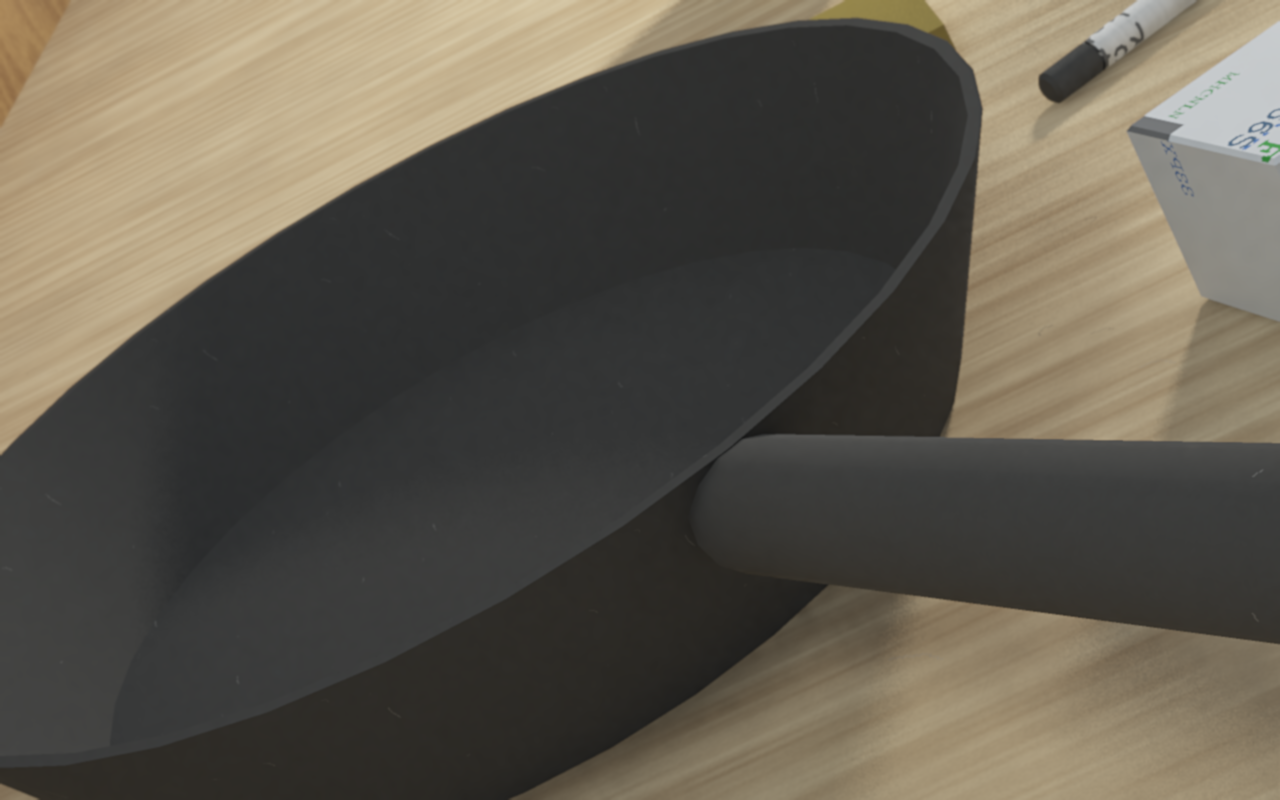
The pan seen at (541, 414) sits 0.553 metres from the camera.
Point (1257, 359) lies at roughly 0.437 metres from the camera.
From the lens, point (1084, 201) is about 0.522 metres away.
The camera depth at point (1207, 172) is 0.432 metres.
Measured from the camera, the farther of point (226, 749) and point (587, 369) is point (587, 369).
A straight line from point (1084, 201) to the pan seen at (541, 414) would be 0.123 metres long.
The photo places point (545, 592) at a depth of 0.395 metres.
